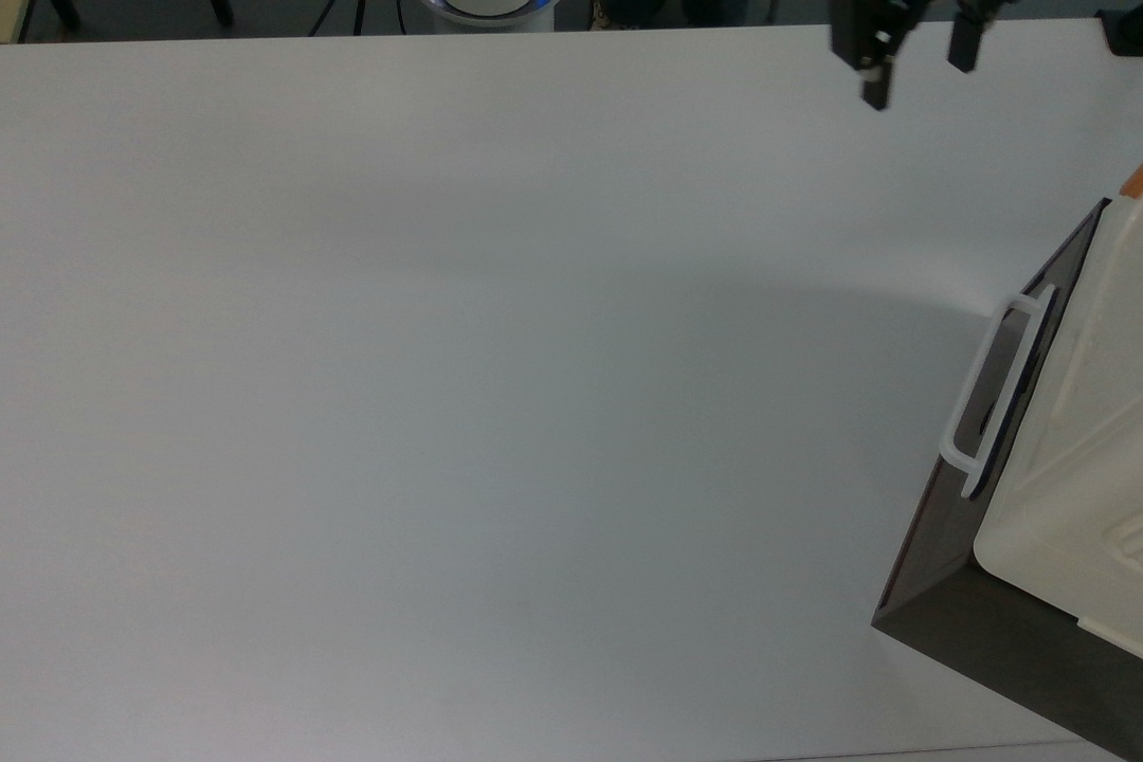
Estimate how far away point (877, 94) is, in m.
0.624
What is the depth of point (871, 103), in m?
0.629
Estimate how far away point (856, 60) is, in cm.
58.8
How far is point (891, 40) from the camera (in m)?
0.588
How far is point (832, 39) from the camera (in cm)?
59.8
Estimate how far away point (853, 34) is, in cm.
57.1
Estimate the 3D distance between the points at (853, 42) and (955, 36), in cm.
10.8
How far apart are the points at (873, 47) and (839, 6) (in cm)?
3.7
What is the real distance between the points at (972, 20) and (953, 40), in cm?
2.4
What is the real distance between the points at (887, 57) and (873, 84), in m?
0.024
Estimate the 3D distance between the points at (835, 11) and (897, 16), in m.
0.039
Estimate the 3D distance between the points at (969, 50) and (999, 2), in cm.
3.2
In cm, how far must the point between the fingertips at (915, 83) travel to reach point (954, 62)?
3.2
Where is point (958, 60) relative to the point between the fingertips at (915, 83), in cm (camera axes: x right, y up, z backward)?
2.9, 1.5, 0.1
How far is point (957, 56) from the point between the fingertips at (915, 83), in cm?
3.3
